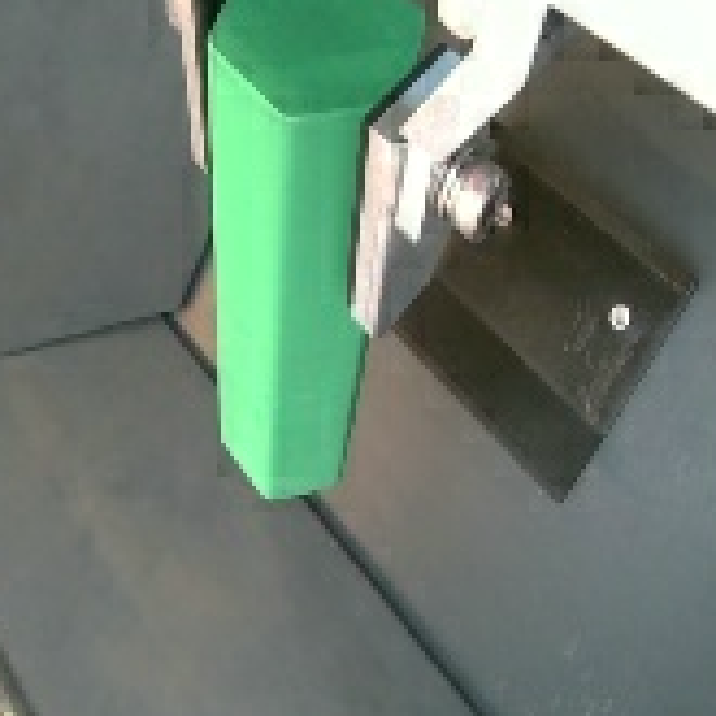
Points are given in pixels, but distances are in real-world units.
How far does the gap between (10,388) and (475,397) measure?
34.6 centimetres

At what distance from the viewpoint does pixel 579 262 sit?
38.7 centimetres

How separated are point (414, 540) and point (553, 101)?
0.711 feet

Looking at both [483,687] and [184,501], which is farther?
[184,501]

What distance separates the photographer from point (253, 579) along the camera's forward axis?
1.467ft

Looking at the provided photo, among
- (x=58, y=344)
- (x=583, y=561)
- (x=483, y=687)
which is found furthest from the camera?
(x=58, y=344)

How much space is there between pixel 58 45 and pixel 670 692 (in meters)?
0.471

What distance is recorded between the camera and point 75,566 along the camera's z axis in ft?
1.448

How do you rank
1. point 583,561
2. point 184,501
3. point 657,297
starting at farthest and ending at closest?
point 184,501, point 583,561, point 657,297

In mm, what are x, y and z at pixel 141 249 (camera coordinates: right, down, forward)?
(-163, -61, 493)

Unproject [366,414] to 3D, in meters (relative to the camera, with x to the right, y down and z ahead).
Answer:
(0.005, 0.028, 0.456)

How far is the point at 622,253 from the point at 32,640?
0.397 meters

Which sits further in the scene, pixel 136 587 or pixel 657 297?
pixel 136 587

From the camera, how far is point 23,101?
0.439m

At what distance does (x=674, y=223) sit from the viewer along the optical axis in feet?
1.224

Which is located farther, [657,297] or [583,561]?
[583,561]

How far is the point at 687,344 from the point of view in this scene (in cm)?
37.4

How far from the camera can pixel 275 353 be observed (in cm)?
14.6

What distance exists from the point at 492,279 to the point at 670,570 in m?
0.150

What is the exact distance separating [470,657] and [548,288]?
0.582ft

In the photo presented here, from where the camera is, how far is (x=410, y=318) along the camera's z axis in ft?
1.335

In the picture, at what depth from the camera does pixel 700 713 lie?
381mm

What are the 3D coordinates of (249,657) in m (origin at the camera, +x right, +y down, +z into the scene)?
(-0.069, 0.143, 0.427)
